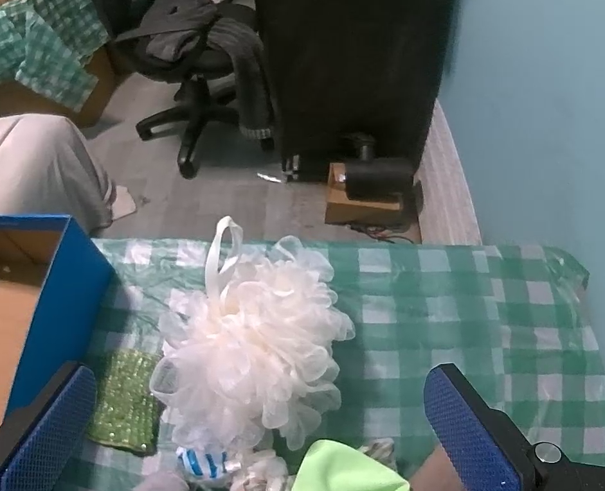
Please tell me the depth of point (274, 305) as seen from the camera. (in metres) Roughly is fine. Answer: 0.28
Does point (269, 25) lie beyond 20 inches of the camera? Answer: Yes
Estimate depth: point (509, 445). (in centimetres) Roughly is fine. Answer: 7
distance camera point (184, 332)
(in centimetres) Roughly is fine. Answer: 27
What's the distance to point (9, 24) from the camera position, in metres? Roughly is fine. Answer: 1.03
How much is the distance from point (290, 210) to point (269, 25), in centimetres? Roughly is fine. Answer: 61
